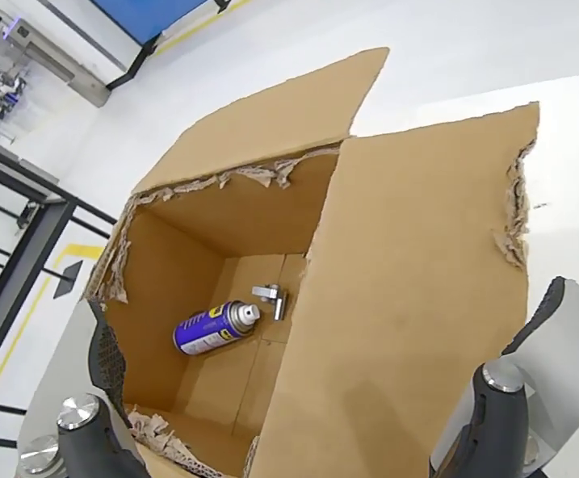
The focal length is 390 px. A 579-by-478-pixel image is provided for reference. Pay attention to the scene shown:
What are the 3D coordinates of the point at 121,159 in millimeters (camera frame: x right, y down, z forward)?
(-1370, -625, 3292)

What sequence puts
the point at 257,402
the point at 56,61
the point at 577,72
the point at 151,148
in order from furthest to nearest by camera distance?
1. the point at 56,61
2. the point at 151,148
3. the point at 577,72
4. the point at 257,402

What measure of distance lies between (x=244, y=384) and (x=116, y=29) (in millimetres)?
4670

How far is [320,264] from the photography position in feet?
0.751

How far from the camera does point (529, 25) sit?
1281 millimetres

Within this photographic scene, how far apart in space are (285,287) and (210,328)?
3.79 inches

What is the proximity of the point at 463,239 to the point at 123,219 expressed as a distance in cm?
39.3

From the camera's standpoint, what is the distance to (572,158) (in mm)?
319

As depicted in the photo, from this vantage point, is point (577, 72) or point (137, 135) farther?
point (137, 135)

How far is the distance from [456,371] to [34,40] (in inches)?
196.50

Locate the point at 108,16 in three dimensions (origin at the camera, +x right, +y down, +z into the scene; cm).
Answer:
(-181.9, -220.4, 408.7)

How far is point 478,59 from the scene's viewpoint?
4.470 feet

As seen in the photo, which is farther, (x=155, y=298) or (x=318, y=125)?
(x=155, y=298)

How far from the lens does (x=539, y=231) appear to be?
0.311m

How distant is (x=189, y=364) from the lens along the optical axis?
50.6 centimetres

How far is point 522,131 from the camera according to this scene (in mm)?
190

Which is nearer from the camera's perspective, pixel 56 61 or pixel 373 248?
pixel 373 248

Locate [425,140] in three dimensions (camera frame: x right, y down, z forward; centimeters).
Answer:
(7.8, -5.7, 22.6)

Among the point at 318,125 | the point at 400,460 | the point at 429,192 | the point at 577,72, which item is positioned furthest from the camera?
the point at 577,72

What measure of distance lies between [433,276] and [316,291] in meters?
0.067

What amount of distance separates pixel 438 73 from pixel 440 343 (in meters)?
1.542

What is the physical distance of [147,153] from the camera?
9.781 feet

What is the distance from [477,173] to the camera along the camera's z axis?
0.643 ft
